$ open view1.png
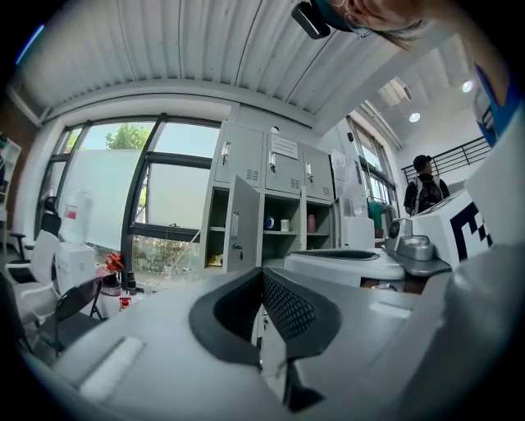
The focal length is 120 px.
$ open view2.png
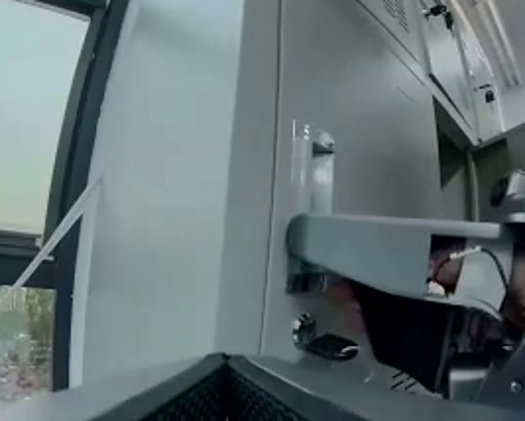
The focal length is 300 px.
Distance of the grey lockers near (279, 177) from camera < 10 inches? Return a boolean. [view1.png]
False
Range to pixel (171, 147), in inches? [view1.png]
It's about 52 inches away.
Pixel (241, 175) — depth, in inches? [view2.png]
Looks like 6 inches.
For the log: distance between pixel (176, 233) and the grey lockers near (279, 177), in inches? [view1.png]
About 45 inches apart.
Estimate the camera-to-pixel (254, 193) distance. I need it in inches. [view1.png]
26 inches from the camera.
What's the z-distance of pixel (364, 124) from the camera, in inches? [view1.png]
About 131 inches from the camera.
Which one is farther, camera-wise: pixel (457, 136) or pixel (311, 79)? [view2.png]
Pixel (457, 136).
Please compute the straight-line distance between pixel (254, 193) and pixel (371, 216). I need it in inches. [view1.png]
92 inches
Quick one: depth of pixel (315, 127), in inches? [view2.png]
Close to 8 inches.
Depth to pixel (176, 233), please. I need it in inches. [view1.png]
44 inches from the camera.
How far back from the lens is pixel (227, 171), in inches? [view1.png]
26 inches or so.
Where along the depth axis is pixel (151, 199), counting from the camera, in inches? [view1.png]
The depth is 46 inches.
